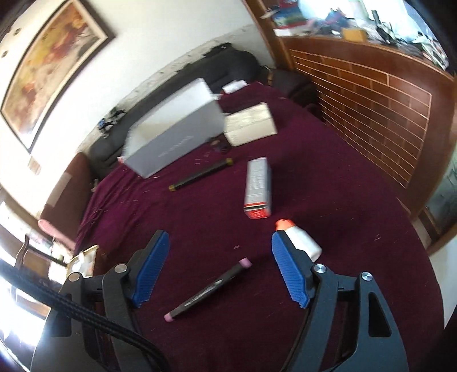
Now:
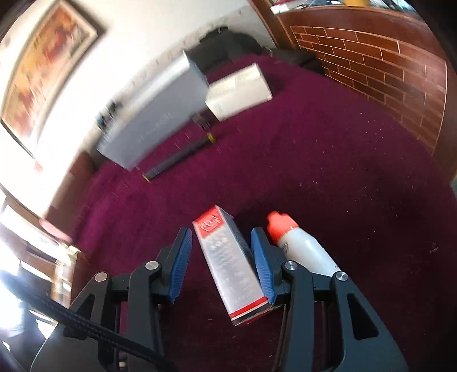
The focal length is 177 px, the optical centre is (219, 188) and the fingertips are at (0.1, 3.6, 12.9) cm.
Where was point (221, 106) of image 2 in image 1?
[236, 137]
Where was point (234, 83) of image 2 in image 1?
[248, 118]
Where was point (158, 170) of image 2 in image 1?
[182, 182]
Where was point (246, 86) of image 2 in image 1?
[258, 123]
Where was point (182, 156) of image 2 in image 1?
[204, 172]
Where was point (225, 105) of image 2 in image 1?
[240, 136]
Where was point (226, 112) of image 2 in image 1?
[240, 141]
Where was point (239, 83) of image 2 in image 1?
[252, 120]
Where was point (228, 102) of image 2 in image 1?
[242, 134]
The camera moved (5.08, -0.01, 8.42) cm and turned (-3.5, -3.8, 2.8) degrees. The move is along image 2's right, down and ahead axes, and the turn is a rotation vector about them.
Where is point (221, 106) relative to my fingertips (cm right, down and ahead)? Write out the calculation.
Same point in image 1: (236, 137)
Lens distortion: small
Without the rotation = (236, 137) rotated by (3.5, 3.8, -2.8) degrees = (246, 123)
Shift in x = 246 - 221 = 25 px
Pixels from centre = 246 - 219 = 27 px
Depth = (focal length * move right - pixels from centre * move ahead) / shift = (177 * 5.08 - 27 * 8.42) / 25 = (899.16 - 227.34) / 25 = 671.82 / 25 = 26.9 cm
Right of the camera ≈ 0.3 cm
Down from the camera ≈ -13.4 cm
Offset = (right, down, depth) - fingertips = (0.3, -13.4, 26.9) - (0.1, 3.6, 12.9) = (0.2, -17.0, 14.0) cm
Between the fingers? no
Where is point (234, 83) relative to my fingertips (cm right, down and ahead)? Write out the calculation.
Same point in image 1: (248, 118)
Lens distortion: large, but it has little effect on this depth
Without the rotation = (248, 118) rotated by (3.5, 3.8, -2.8) degrees = (257, 102)
Shift in x = 257 - 234 = 23 px
Pixels from centre = 257 - 219 = 38 px
Depth = (focal length * move right - pixels from centre * move ahead) / shift = (177 * 5.08 - 38 * 8.42) / 23 = (899.16 - 319.96) / 23 = 579.2 / 23 = 25.2 cm
Right of the camera ≈ 2.4 cm
Down from the camera ≈ -17.3 cm
Offset = (right, down, depth) - fingertips = (2.4, -17.3, 25.2) - (0.1, 3.6, 12.9) = (2.3, -20.9, 12.3) cm
Between the fingers? no
